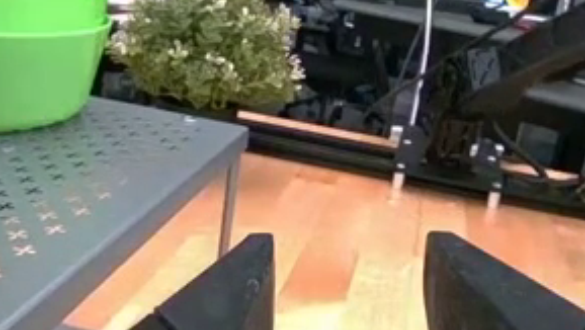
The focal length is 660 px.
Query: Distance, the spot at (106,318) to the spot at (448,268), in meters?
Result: About 0.386 m apart.
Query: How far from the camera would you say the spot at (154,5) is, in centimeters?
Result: Looks like 61.8 cm.
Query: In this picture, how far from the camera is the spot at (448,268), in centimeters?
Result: That's 9.1 cm.
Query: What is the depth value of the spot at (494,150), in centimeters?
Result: The depth is 75.7 cm.
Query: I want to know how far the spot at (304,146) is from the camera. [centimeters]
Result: About 78.8 cm.
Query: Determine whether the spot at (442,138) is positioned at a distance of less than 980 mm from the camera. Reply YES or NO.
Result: YES
